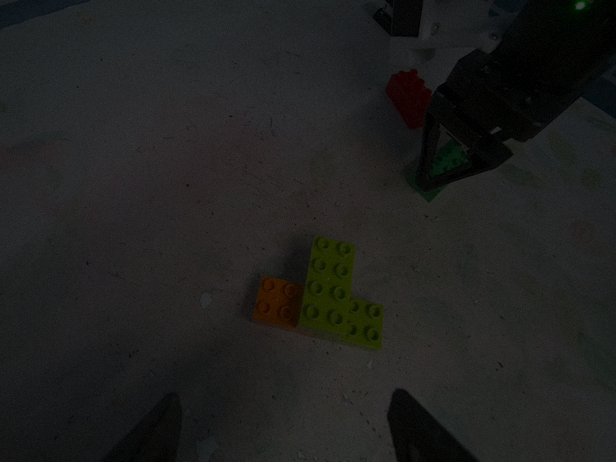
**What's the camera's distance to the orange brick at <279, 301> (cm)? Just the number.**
19

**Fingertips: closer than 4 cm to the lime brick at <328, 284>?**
no

